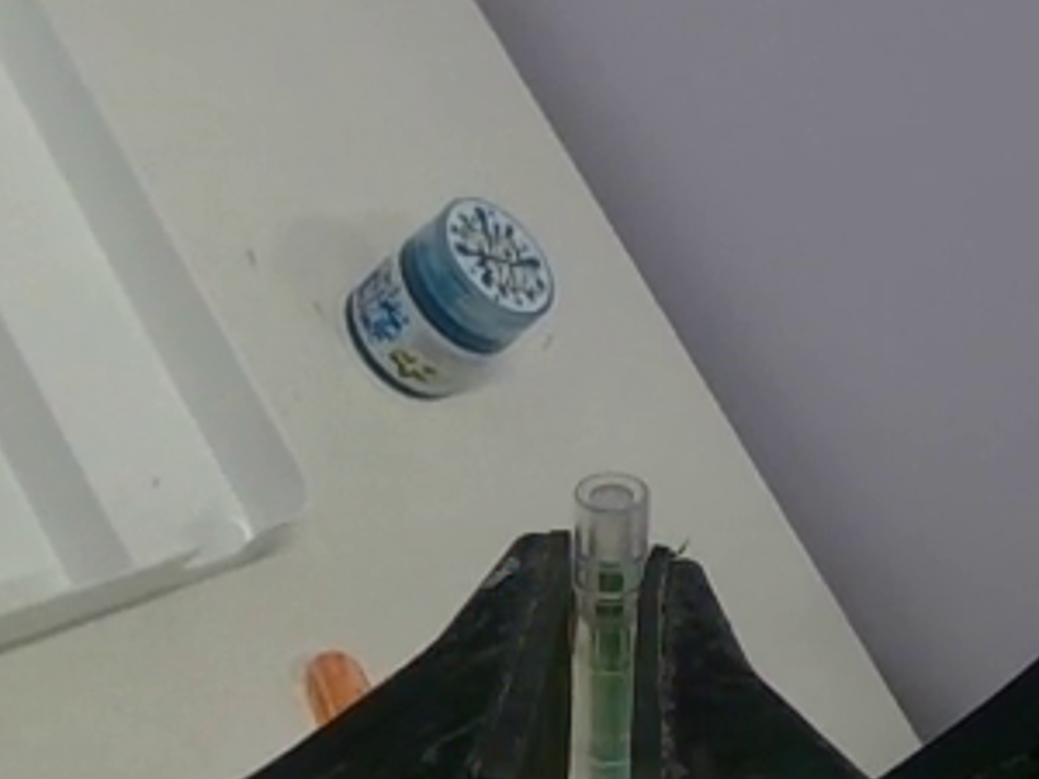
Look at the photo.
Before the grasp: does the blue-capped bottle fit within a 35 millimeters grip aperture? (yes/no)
no
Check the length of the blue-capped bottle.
Best guess, 91 millimeters.
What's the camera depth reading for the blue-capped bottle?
About 581 millimeters.
